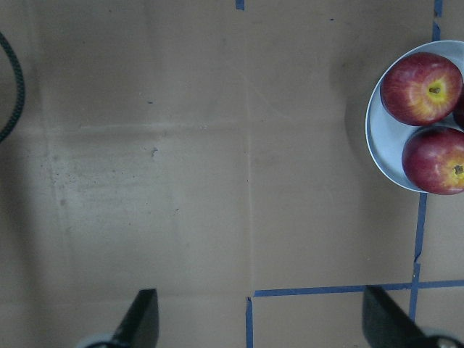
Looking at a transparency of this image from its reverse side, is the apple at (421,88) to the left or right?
left
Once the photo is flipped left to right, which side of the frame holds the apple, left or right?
left
